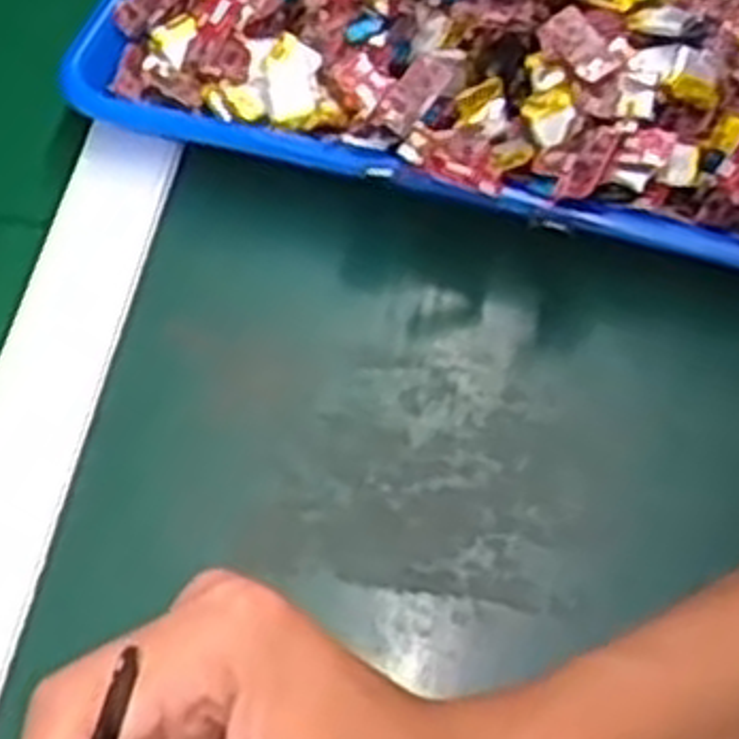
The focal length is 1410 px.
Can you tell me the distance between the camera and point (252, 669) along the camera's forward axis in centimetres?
33.0

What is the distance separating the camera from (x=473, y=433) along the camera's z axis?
1.646 ft

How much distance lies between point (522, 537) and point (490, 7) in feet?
0.648

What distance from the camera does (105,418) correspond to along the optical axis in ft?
1.606

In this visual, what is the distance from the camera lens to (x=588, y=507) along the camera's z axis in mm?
487

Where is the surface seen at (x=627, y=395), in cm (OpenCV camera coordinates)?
(9.2, 0.9, 52.9)

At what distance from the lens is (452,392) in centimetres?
51.2

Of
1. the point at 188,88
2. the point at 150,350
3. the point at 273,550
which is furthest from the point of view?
the point at 188,88

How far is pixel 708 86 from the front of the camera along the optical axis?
1.703ft

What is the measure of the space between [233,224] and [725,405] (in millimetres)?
195

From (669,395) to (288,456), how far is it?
143 mm

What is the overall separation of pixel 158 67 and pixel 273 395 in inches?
6.28

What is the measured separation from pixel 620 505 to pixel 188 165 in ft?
0.697

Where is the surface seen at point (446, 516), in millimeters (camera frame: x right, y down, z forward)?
(25, 49, 482)

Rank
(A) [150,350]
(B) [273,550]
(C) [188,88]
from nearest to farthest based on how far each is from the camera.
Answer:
(B) [273,550]
(A) [150,350]
(C) [188,88]

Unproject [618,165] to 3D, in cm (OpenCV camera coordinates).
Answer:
(8.8, -7.4, 51.7)

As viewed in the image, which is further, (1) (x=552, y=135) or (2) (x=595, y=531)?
(1) (x=552, y=135)

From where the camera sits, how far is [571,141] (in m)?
0.529

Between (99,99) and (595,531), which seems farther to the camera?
(99,99)

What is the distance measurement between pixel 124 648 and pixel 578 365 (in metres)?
0.260

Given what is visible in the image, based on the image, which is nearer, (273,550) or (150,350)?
(273,550)

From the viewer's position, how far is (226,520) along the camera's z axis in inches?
18.65

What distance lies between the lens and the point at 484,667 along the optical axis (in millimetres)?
451
